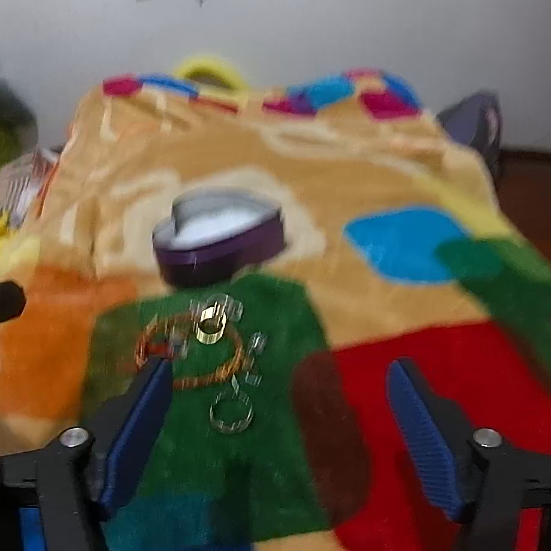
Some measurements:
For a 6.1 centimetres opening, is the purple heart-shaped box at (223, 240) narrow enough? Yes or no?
no
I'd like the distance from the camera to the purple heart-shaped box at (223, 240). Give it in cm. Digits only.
26.0
